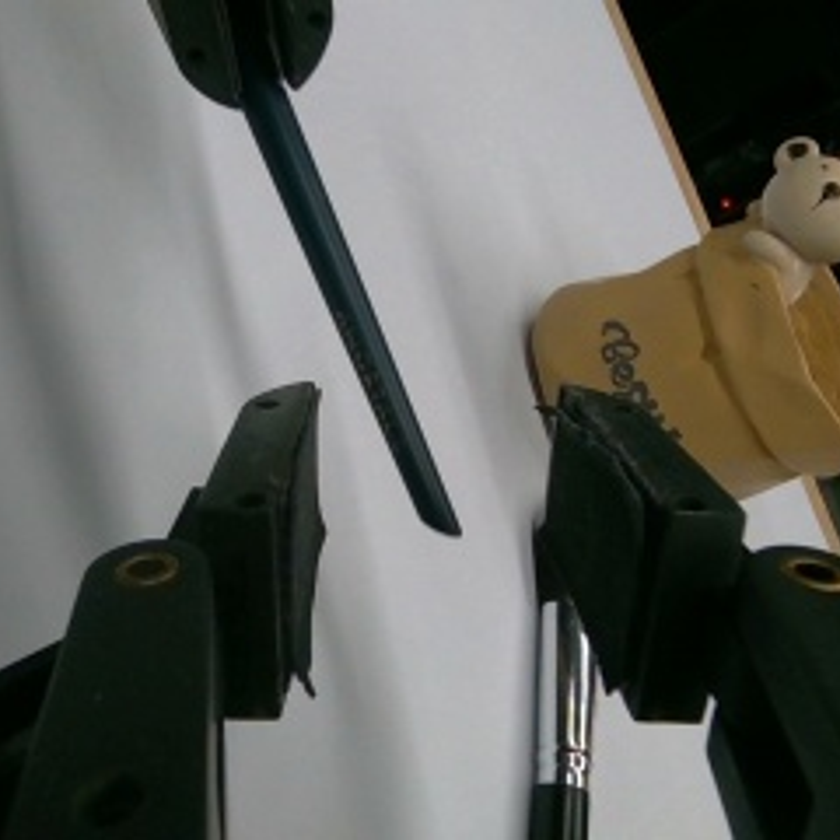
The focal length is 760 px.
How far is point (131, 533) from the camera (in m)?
0.14
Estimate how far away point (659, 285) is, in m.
0.21
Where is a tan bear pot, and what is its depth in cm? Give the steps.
Position in the image: (684, 337)
Edge pixels: (667, 260), (746, 495)
Size in pixels = √((746 - 667)² + (495 - 260)²) = 248 px
True size ≈ 7.0 cm
Distance = focal length × true size / size in pixels = 760 × 7.0 / 248 = 21.5 cm
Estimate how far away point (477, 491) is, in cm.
20.6
